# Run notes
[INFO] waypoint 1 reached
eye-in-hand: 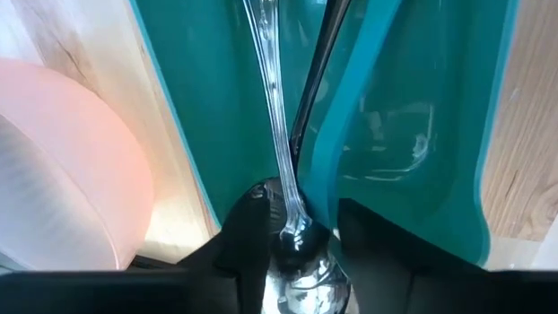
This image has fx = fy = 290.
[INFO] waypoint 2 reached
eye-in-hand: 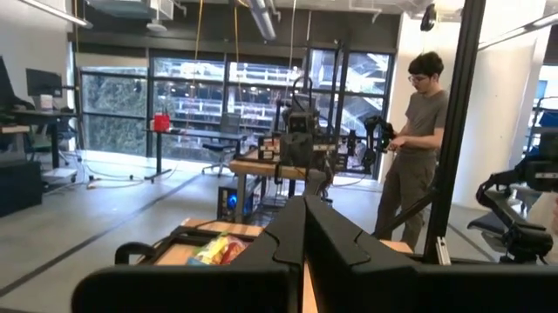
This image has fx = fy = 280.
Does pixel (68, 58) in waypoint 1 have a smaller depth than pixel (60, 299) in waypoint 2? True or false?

True.

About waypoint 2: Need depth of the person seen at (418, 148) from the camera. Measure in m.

1.900

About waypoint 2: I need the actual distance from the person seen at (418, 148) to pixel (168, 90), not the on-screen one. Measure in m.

4.058

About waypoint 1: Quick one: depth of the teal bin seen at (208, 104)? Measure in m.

0.110

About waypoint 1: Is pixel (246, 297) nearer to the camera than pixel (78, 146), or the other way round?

pixel (246, 297)

